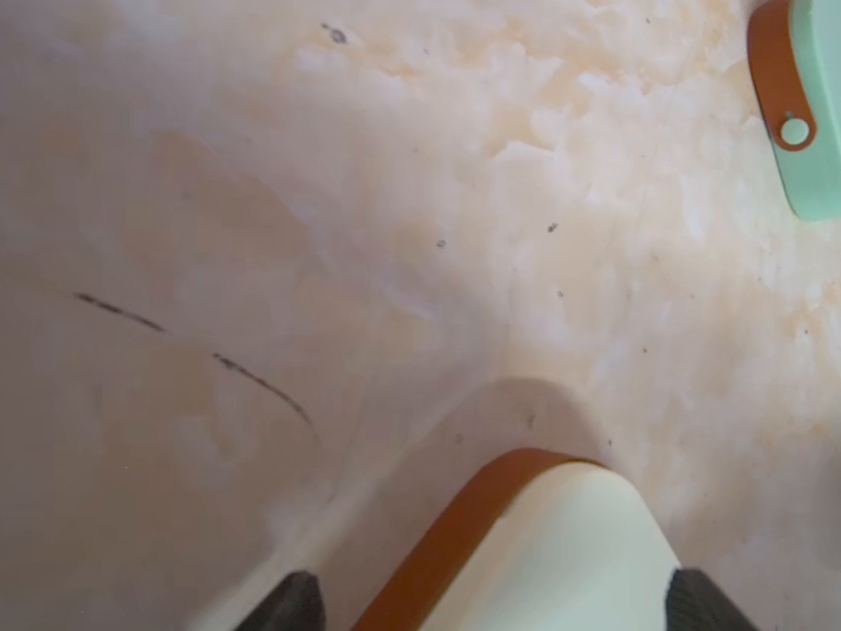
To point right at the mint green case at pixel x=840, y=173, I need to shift 159 mm to the right and 37 mm up.
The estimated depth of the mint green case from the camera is 230 mm.
